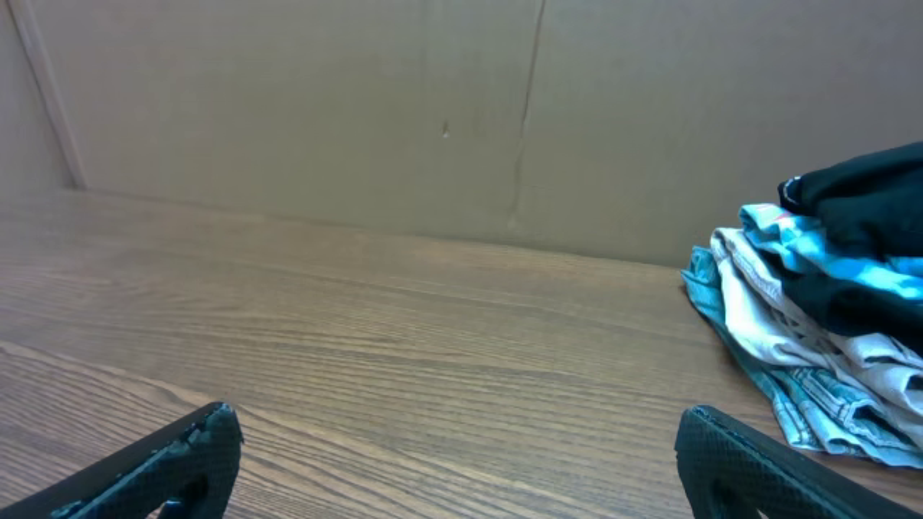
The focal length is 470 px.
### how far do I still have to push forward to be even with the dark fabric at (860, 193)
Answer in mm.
255 mm

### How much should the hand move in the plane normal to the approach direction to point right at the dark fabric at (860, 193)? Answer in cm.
29.0 cm right; 2.6 cm down

